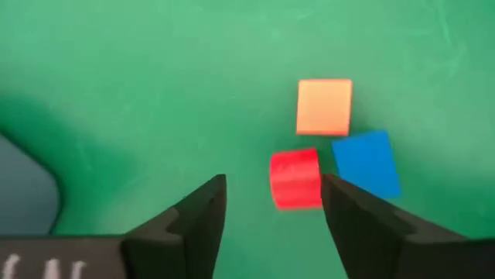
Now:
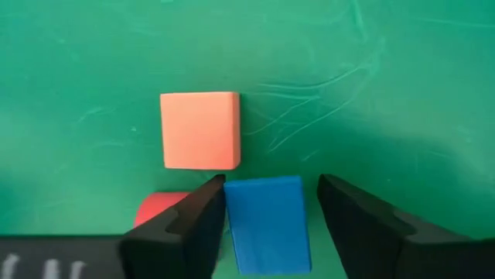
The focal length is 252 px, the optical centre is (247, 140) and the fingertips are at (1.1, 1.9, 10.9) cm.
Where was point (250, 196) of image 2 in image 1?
[351, 148]
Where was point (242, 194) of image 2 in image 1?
[344, 147]
